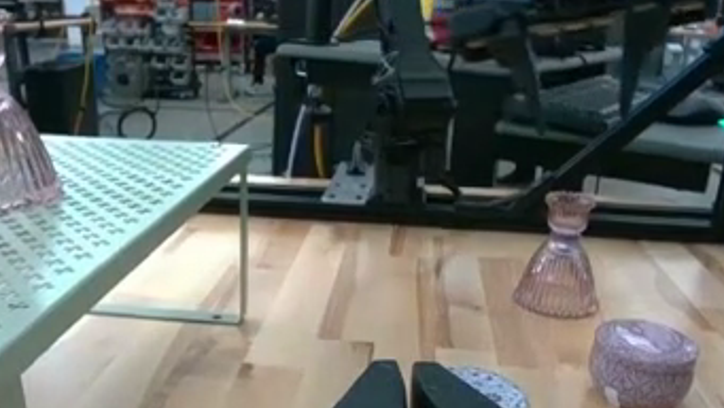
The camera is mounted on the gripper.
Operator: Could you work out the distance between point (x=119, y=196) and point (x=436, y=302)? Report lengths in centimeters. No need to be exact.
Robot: approx 27 cm
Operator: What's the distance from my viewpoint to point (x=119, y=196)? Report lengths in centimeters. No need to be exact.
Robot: 34 cm or so.
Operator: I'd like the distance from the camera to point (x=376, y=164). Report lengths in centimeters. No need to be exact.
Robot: Its depth is about 72 cm.
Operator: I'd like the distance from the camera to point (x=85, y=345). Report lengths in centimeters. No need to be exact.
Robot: Close to 44 cm.
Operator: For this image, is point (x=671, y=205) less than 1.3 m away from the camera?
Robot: Yes
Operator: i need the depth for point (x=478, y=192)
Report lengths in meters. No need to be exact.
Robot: Roughly 0.73 m from the viewpoint.
